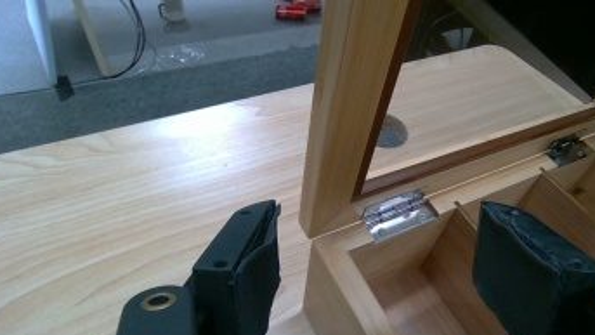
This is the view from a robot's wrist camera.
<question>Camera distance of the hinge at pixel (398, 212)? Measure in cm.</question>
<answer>Approx. 18.9 centimeters.</answer>
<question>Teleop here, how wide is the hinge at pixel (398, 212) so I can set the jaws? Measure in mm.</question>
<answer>Approx. 16 millimeters.</answer>
